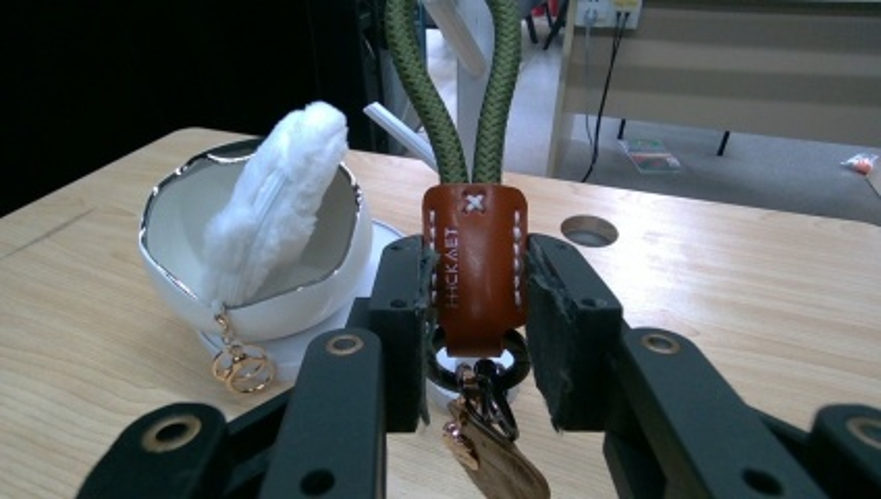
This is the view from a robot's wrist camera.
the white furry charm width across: 4.2 cm
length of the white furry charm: 12.0 cm
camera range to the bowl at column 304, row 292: 24.7 cm
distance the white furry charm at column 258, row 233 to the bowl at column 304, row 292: 4.7 cm
